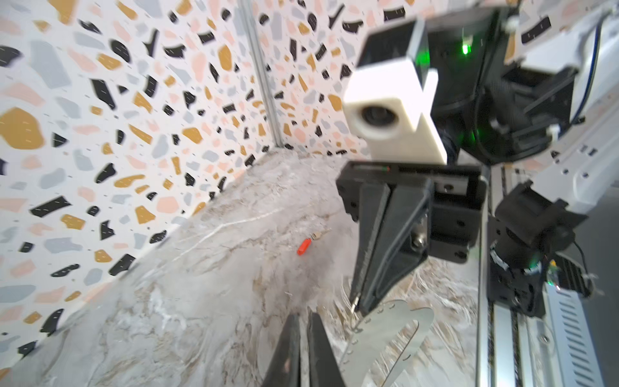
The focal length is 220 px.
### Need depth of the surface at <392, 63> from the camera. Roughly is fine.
10cm

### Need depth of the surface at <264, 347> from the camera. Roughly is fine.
37cm

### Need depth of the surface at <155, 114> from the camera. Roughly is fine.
56cm

